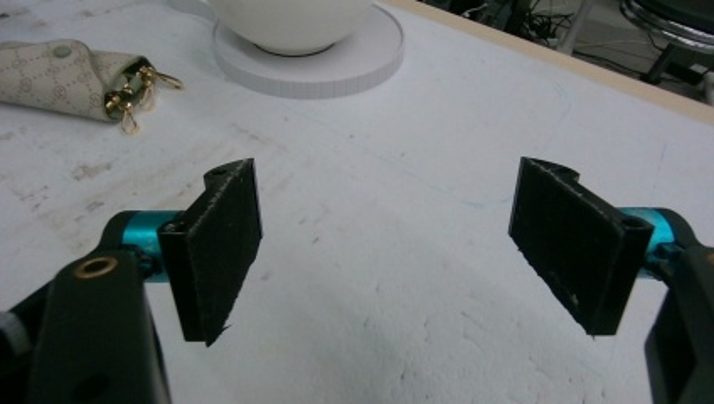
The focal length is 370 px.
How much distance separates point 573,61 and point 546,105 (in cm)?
9.3

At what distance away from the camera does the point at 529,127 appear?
272 millimetres

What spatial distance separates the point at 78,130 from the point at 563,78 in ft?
1.242

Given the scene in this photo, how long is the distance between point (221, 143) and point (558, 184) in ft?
0.681

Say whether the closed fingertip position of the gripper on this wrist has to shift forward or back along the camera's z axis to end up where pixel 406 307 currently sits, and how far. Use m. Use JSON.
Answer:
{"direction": "forward", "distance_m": 0.065}

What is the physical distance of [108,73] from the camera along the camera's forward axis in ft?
0.796

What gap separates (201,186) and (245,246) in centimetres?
13.5

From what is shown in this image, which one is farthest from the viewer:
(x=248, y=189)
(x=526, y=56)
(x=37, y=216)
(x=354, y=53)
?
(x=526, y=56)

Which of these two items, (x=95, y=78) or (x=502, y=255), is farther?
(x=95, y=78)

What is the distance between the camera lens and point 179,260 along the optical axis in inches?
2.83

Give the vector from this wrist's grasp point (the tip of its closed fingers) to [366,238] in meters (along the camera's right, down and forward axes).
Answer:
(-0.004, 0.014, 0.088)

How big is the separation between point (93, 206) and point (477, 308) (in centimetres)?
21.3

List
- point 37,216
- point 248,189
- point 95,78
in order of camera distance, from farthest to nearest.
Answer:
point 95,78 > point 37,216 > point 248,189

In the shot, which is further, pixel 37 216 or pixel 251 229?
pixel 37 216

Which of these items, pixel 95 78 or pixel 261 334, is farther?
pixel 95 78

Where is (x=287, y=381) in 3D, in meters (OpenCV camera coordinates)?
(-0.029, 0.075, 0.152)

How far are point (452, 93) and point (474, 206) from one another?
0.380 feet

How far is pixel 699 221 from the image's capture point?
0.732 feet

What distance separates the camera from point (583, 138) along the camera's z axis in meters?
0.267

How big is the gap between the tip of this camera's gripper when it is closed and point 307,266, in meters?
0.086

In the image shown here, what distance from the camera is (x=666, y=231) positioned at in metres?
0.080

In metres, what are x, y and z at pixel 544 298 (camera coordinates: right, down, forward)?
(0.095, 0.049, 0.185)

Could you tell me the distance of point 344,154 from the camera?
0.241m

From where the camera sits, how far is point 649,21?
2.580 ft

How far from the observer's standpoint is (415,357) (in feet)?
0.534

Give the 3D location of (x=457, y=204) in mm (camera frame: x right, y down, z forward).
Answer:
(60, 2, 220)

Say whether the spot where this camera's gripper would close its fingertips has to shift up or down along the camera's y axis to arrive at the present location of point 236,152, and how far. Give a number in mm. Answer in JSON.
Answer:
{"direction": "up", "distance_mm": 38}
